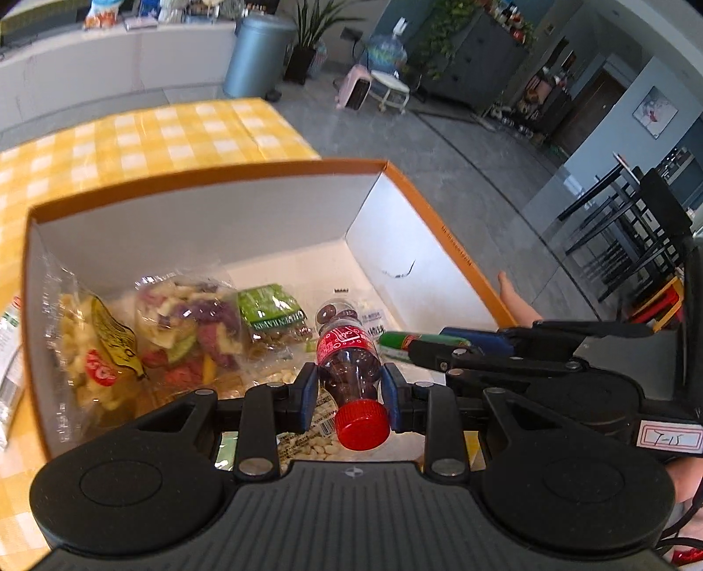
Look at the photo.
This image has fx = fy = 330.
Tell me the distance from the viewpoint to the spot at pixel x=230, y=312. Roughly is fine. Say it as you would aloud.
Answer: Nineteen centimetres
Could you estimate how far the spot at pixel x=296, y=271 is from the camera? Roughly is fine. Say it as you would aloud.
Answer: Thirty centimetres
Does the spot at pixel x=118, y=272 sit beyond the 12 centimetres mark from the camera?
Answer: Yes
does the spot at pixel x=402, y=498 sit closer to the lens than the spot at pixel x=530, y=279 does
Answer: Yes
